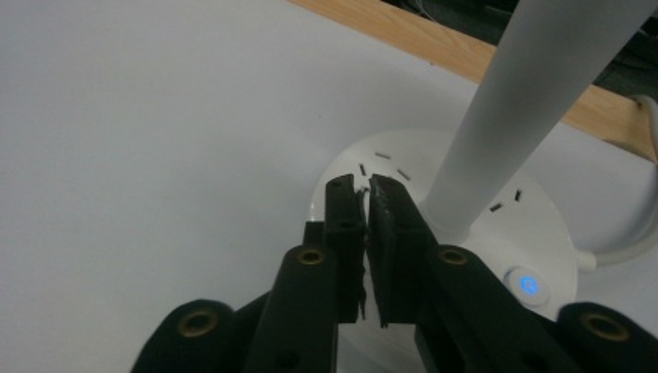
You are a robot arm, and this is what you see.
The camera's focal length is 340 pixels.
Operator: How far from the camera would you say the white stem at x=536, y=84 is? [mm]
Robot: ~77 mm.
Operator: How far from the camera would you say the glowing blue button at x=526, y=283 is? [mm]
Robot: ~129 mm.
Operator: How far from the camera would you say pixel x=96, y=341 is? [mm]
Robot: ~137 mm.
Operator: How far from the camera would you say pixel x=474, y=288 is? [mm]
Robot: ~61 mm.
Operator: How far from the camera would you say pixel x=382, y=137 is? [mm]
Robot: ~172 mm.
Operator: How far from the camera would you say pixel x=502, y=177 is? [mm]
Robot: ~105 mm.
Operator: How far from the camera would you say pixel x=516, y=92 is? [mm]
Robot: ~81 mm.
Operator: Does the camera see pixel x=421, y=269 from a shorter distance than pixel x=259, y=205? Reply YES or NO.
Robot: YES.
